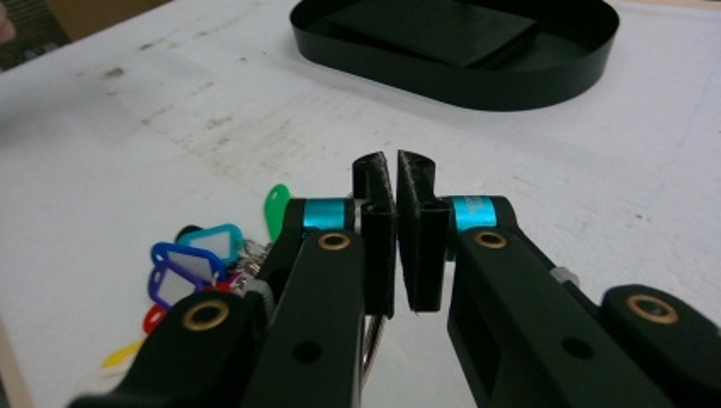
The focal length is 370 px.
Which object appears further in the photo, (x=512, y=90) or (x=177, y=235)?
(x=512, y=90)

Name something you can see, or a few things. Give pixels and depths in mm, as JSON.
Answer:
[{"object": "tags", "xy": [193, 259], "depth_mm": 191}]

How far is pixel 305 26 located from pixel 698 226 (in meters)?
0.374

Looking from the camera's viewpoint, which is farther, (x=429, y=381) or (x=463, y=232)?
(x=429, y=381)

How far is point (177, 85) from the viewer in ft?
1.198

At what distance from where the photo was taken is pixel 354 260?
0.214 ft

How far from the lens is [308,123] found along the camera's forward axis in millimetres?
282

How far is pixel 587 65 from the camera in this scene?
0.237 meters

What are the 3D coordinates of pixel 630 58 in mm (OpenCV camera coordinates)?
(203, -109, 276)

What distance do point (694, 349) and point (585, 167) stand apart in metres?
0.182

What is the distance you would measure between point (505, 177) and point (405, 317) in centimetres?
10.3

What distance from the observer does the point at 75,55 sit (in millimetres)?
478

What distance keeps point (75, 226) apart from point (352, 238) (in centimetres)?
25.1

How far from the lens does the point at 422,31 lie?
31.5cm

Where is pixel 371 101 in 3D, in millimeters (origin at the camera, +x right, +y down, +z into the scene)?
(9, -80, 290)

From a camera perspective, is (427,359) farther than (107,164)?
No

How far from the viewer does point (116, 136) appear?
31.4cm

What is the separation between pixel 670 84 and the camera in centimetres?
24.7
